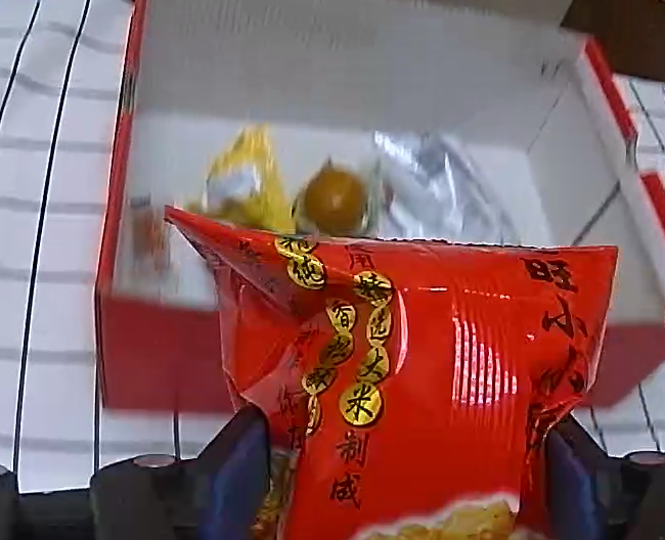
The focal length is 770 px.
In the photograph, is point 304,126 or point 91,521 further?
point 304,126

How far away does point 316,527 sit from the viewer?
120mm

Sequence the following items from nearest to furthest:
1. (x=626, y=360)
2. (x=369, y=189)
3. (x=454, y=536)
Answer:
1. (x=454, y=536)
2. (x=626, y=360)
3. (x=369, y=189)

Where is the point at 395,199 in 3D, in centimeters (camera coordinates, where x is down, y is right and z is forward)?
(-4.1, 3.7, 45.1)

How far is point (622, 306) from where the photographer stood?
1.324 ft

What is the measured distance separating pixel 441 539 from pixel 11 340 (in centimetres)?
29.8

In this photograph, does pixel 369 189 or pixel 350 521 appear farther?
pixel 369 189

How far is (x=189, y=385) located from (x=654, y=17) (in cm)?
247.5

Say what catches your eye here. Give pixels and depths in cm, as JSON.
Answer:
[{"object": "bright red rice-cracker packet", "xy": [411, 376], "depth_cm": 12.4}, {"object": "yellow packet", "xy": [248, 182], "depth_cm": 40.6}, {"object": "silver foil packet", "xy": [452, 182], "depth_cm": 44.4}]

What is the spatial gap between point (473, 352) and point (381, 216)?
1.084 feet

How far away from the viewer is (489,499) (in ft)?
0.39

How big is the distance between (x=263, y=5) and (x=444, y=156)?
0.14 meters

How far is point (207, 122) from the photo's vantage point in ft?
1.55

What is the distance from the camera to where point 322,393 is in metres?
0.12

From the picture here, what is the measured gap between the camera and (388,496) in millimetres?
120

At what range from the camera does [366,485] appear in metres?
0.12

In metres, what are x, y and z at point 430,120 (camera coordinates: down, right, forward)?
(-0.098, 0.064, 0.493)

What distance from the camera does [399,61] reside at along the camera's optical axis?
1.489ft
